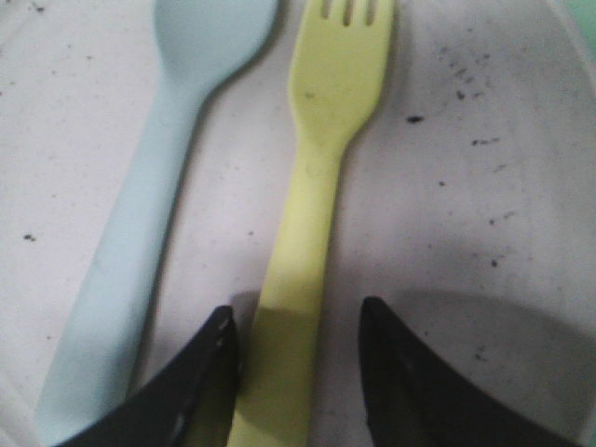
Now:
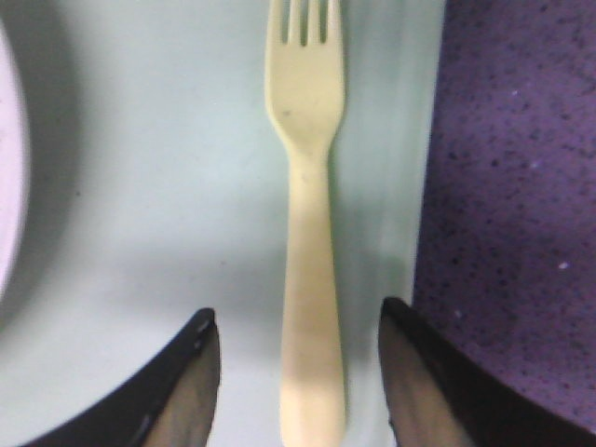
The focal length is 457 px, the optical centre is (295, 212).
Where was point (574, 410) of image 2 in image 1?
out of view
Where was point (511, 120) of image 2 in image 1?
out of view
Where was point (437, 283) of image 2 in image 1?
out of view
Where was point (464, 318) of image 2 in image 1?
out of view
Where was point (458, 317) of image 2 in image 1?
out of view
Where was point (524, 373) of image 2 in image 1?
out of view
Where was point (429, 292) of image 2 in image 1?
out of view
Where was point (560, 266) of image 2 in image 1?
out of view
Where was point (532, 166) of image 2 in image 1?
out of view
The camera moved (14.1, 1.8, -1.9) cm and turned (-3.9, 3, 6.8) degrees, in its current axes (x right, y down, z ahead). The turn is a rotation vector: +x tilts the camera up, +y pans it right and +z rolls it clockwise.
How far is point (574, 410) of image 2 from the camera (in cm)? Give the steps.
In image 1: out of view, so can't triangulate
Depth: about 16.5 cm
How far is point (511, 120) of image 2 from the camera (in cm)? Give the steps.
In image 1: out of view, so can't triangulate
Depth: about 15.7 cm
